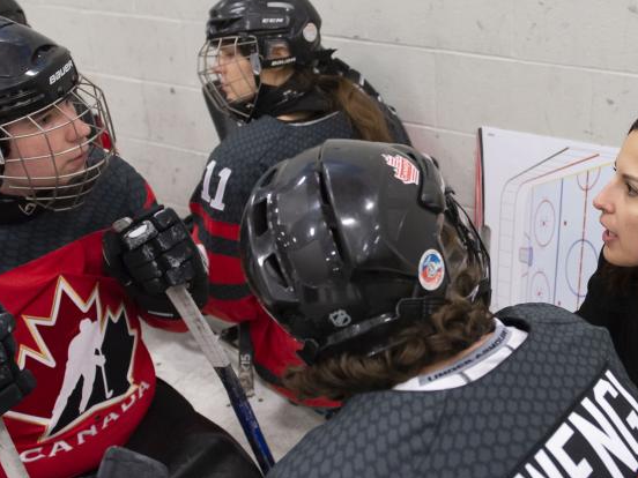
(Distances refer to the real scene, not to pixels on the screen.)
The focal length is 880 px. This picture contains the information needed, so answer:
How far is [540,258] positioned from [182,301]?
1205 millimetres

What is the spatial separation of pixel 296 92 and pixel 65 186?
836 millimetres

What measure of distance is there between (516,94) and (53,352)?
1.39 m

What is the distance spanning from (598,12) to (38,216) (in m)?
1.39

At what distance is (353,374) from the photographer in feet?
3.21

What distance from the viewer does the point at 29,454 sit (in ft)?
5.71

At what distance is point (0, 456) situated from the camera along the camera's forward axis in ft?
4.91

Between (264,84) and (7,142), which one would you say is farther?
(264,84)

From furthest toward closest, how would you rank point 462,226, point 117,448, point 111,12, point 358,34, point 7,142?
1. point 111,12
2. point 358,34
3. point 7,142
4. point 117,448
5. point 462,226

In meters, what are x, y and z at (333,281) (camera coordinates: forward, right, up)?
(0.99, 0.02, -0.05)

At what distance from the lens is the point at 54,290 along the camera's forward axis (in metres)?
1.70

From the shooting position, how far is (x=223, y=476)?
189 cm

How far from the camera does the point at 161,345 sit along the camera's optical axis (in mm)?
3121

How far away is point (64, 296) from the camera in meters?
1.71

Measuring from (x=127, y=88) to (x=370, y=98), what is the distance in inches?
52.3

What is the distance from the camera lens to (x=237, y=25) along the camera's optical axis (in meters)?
2.33

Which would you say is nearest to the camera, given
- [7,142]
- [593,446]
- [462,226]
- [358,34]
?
[593,446]

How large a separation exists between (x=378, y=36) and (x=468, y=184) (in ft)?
1.71

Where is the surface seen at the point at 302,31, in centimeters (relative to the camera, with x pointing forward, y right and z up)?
(231, -4, 54)

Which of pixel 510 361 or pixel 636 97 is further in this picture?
pixel 636 97

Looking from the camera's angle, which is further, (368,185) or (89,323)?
(89,323)

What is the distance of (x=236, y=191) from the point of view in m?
2.17

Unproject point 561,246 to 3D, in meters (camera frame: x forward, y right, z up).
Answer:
(2.51, 0.71, -0.02)
